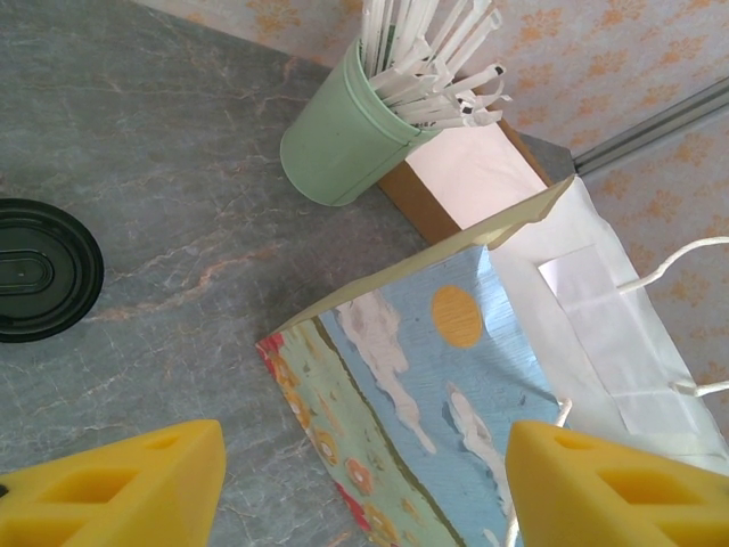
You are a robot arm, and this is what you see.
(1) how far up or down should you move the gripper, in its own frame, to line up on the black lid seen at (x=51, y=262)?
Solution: 5.2 cm down
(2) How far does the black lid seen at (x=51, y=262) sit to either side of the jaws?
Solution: 21.2 cm to the left
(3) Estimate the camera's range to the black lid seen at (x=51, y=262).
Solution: 30.1 cm
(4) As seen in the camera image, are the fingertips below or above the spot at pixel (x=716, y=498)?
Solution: above
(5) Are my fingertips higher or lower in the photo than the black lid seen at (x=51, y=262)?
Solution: lower
